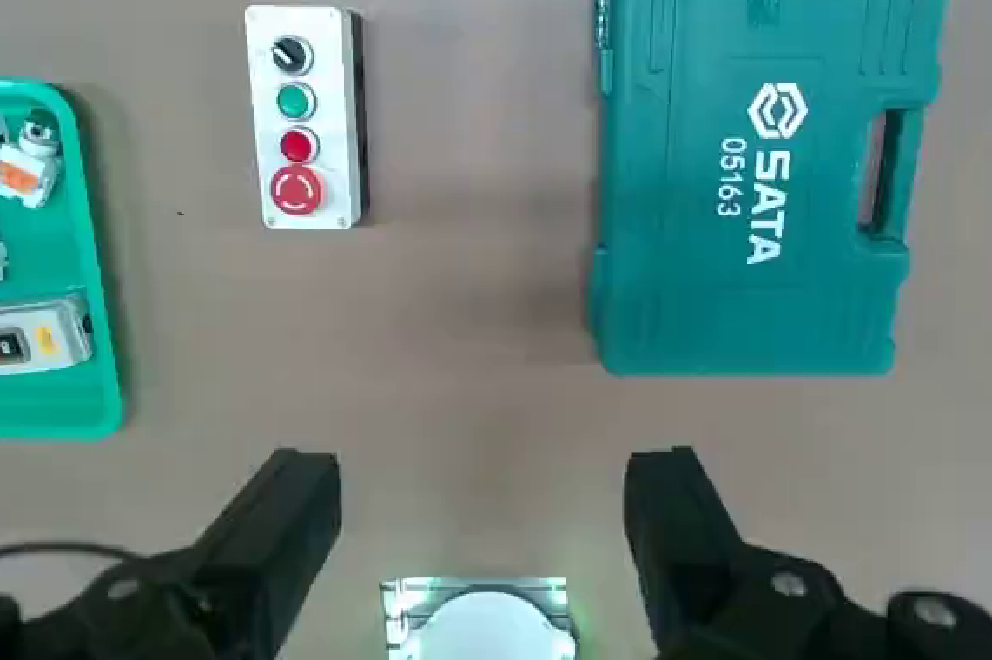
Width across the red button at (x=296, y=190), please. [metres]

0.038

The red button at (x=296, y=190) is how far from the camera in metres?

0.508

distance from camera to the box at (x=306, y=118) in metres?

0.507

